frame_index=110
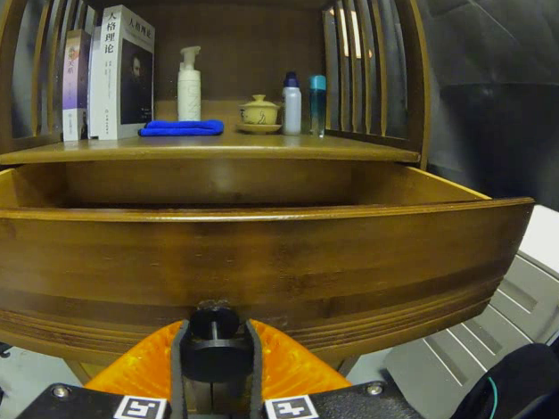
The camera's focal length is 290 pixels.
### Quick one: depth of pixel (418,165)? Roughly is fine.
35 cm

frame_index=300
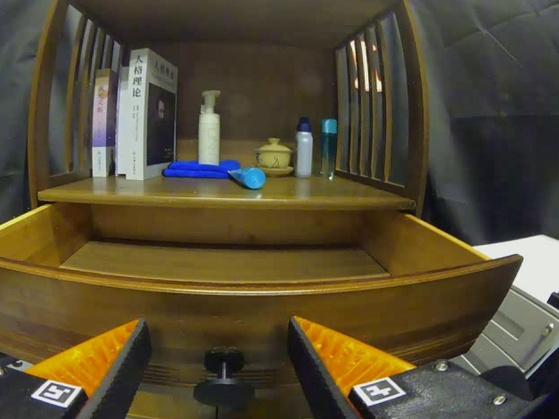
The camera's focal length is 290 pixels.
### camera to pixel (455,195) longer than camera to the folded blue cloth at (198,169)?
Yes

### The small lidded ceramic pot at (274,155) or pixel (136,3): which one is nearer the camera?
Pixel (136,3)

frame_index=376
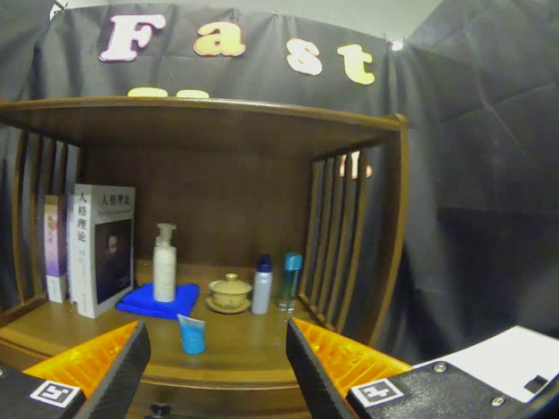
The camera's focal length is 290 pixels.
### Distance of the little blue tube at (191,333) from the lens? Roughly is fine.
37 cm

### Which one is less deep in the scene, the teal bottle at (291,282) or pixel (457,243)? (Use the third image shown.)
The teal bottle at (291,282)

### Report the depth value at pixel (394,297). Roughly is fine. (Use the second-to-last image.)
17 cm

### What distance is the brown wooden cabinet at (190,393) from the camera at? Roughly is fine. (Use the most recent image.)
29 cm

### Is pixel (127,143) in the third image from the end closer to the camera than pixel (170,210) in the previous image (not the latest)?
Yes

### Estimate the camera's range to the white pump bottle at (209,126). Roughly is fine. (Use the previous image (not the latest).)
54 cm

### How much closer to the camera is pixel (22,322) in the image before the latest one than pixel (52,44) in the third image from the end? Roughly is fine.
15 cm

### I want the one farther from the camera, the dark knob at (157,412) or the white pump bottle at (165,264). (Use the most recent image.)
The white pump bottle

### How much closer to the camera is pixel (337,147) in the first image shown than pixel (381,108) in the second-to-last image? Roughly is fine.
14 cm

